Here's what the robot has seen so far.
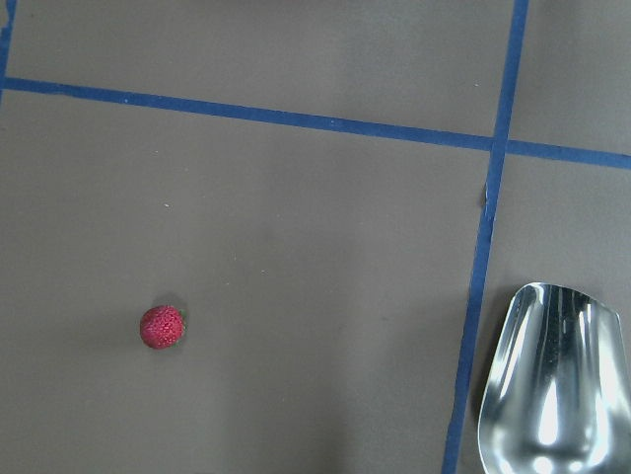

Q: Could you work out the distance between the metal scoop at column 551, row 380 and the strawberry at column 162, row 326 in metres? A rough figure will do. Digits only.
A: 0.27
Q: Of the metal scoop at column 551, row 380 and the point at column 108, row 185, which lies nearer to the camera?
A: metal scoop at column 551, row 380
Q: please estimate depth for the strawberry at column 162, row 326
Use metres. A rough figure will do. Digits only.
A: 0.33
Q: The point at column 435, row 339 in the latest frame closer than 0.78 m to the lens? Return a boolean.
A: true
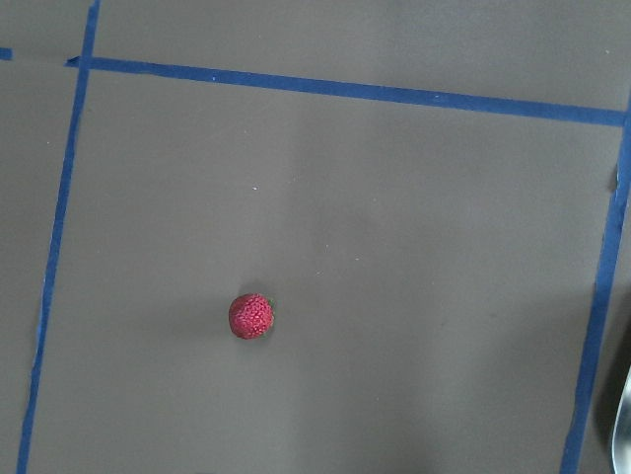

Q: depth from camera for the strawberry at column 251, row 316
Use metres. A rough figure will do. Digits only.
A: 0.31
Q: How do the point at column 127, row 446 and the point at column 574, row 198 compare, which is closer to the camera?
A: point at column 574, row 198
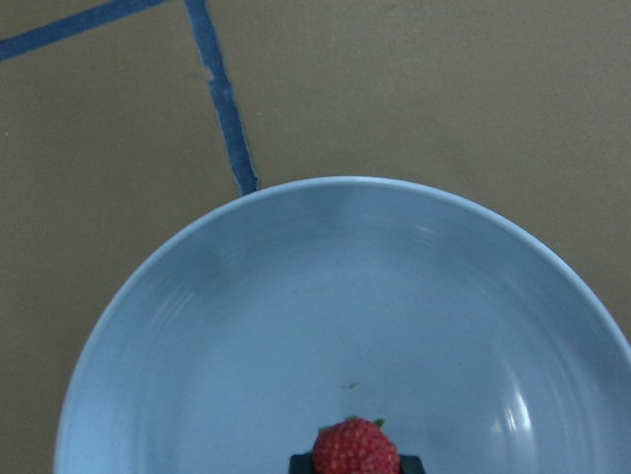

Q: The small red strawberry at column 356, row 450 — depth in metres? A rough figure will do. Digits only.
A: 0.13
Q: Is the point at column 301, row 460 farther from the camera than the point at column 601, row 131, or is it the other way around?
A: point at column 601, row 131
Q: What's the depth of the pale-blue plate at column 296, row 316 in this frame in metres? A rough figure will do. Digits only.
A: 0.18
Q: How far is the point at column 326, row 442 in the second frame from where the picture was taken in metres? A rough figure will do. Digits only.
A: 0.32
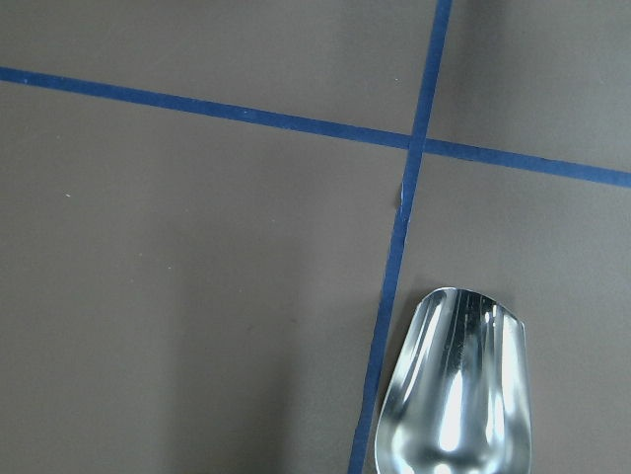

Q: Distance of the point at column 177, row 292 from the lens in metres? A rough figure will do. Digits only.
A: 0.33
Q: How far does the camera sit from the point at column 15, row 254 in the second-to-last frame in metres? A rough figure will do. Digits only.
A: 0.20
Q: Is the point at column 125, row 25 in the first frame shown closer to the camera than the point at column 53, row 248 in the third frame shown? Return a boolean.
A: false
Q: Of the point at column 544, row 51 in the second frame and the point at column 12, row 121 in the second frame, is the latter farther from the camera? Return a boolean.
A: true
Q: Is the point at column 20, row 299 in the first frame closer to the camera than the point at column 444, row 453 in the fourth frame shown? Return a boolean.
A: false
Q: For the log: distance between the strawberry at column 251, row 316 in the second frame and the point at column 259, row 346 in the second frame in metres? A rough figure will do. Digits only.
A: 0.04
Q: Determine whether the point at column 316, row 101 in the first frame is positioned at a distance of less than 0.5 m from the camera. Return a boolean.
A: true
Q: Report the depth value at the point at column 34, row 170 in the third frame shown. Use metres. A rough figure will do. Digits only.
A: 0.20
